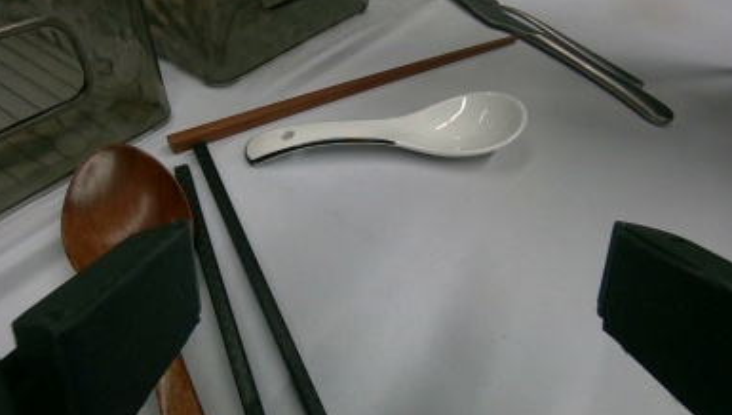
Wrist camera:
Quick one: depth of the smooth wooden spoon at (120, 193)? Reply in plain English.
Looks like 15 cm.
Pick the nearer of the glossy white ceramic spoon at (405, 134) and the spot at (265, 271). Reply in plain English.
Looks like the spot at (265, 271).
Say the depth of the spot at (729, 37). Reply in plain English.
Close to 36 cm.
I need the depth offset of the spot at (674, 103) relative to the spot at (706, 330), please. Reply in plain English.
21 cm more distance.
Who's closer to the camera, the spot at (717, 326) or the spot at (415, 286)? Reply in plain English.
Closer: the spot at (717, 326)
I want to know how far the spot at (493, 294) is from the smooth wooden spoon at (120, 193). Reply in plain English.
My estimate is 15 cm.
For this image, determine the depth of the spot at (493, 294). Reply in plain English.
Approximately 16 cm.
